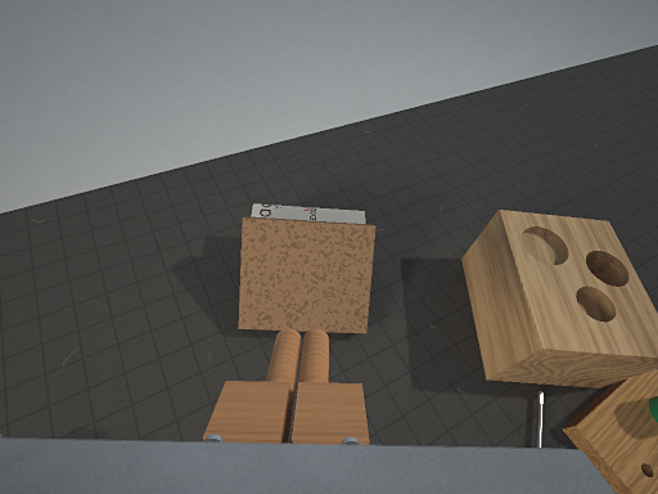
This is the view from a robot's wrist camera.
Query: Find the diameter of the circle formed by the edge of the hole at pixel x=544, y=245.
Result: 3.8 centimetres.
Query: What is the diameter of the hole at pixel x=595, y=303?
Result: 2.9 centimetres.
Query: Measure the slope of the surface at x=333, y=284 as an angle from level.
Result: 43 degrees.
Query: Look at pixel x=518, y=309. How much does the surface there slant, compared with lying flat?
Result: 90 degrees.
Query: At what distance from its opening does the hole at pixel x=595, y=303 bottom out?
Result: 1.4 centimetres.
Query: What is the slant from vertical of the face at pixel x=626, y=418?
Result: 90 degrees.
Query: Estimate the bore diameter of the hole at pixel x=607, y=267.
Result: 3.3 centimetres.
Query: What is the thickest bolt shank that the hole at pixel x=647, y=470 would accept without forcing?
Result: 0.9 centimetres.
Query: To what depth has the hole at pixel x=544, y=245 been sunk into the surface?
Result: 0.8 centimetres.
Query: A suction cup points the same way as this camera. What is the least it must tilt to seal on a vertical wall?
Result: 55 degrees.
